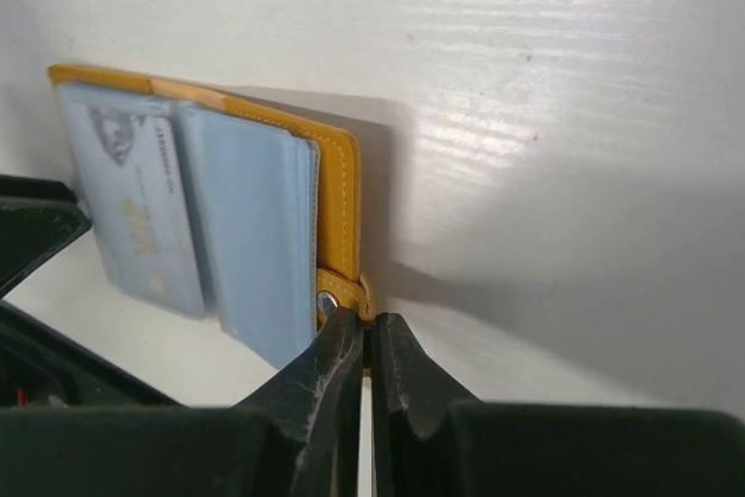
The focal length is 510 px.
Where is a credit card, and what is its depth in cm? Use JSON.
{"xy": [120, 131], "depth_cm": 18.9}
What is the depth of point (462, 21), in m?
0.12
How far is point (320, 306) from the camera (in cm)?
16.5
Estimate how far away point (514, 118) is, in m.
0.13
